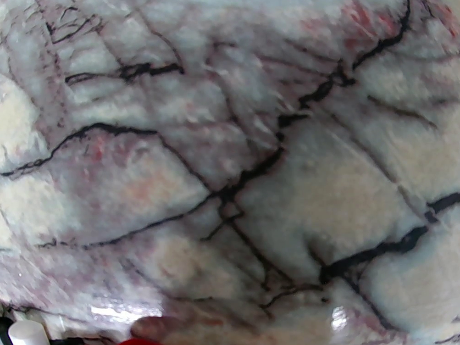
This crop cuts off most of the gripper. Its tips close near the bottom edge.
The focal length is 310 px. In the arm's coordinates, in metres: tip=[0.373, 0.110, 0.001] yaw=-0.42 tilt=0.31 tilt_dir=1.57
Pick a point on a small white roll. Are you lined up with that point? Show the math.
Small white roll: at (28, 336)
Where the gripper would land: (223, 336)
Gap right in the picture ≈ -0.077 m
Gap up in the picture ≈ -0.010 m
Picture right, in the arm's axes = (cos(yaw), sin(yaw)) = (cos(-0.42), sin(-0.42)) = (0.913, -0.408)
Picture up, in the arm's axes = (-sin(yaw), cos(yaw)) = (0.408, 0.913)
Move = gap right · picture right + gap up · picture up = -0.077 · (0.913, -0.408) + (-0.010) · (0.408, 0.913) = (-0.074, 0.022) m
New position = tip + move = (0.373, 0.110) + (-0.074, 0.022) = (0.299, 0.132) m
Length of the move = √((-0.074)² + 0.022²) = 0.077 m
Lined up (within 0.02 m)? 0.077 ≥ 0.02, so no
